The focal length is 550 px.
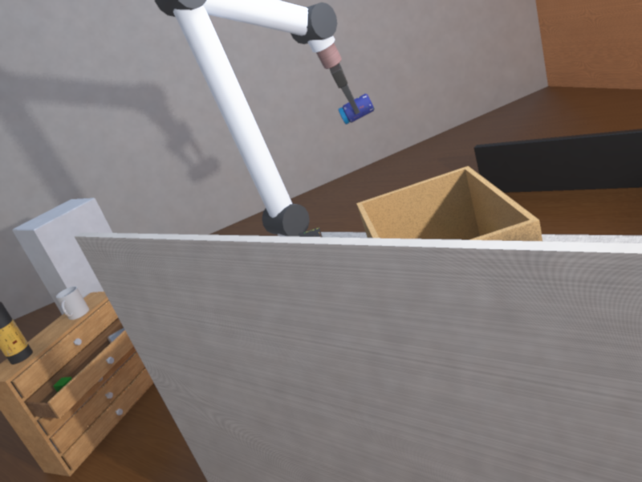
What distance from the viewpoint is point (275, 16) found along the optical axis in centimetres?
150.7

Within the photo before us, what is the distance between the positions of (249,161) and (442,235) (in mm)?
567

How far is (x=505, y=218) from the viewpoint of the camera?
121.2 centimetres

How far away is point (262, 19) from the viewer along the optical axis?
1495 mm

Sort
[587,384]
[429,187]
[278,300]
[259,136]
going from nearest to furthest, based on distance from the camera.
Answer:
[587,384], [278,300], [429,187], [259,136]

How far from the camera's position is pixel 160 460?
213.0 cm

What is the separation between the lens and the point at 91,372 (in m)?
2.187

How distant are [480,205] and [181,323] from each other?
0.771 metres

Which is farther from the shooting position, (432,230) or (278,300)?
(432,230)

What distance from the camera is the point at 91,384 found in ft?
7.148

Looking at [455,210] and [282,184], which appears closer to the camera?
[455,210]

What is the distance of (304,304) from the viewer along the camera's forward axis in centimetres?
93.8

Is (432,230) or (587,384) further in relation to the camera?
(432,230)

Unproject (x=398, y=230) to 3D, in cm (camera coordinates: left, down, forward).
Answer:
(-20.3, -2.8, 145.2)

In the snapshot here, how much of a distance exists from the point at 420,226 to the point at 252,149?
50.2 centimetres

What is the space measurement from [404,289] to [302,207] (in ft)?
2.878

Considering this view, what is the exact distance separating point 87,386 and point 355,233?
123.3cm

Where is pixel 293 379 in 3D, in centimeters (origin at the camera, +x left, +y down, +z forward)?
(5.4, 27.1, 108.2)

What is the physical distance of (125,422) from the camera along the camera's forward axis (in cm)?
242.5

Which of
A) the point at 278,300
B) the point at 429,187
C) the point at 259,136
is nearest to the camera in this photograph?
the point at 278,300

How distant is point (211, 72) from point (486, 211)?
77.9cm

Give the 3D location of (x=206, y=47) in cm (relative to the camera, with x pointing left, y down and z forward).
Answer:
(28.9, -48.8, 140.0)

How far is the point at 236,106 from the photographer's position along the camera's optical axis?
1.470 m
